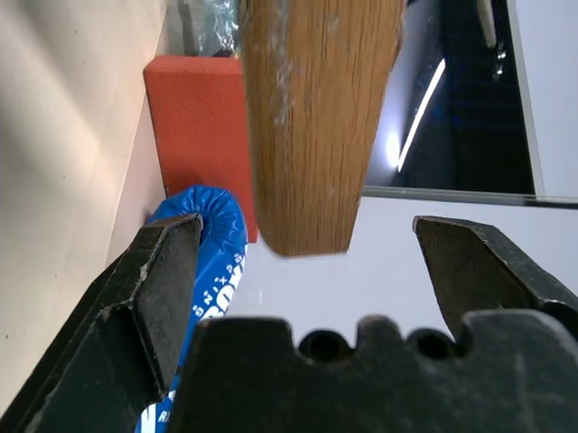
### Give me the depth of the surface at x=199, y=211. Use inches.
Looks like 11.5 in.

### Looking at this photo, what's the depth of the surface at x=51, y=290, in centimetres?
The camera is 16.4 cm from the surface at x=51, y=290.

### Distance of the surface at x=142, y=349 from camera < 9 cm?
yep

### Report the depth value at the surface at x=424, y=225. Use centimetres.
Estimated at 10.4 cm.

